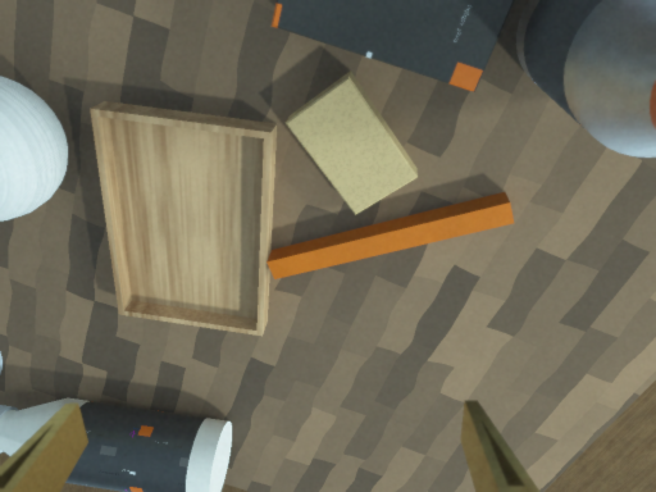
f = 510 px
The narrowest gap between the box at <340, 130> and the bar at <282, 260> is 1.4 cm.
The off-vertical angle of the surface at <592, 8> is 1°.
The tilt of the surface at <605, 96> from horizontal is 62°.
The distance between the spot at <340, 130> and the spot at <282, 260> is 7.8 cm.
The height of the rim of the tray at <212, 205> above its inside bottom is 1.1 cm.
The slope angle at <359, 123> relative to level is 0°.
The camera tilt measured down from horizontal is 59°.
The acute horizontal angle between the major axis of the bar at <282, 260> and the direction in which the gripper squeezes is 18°.
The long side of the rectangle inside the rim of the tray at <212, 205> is 11.5 cm.
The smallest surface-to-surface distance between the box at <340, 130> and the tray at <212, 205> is 0.8 cm.
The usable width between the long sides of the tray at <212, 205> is 7.9 cm.
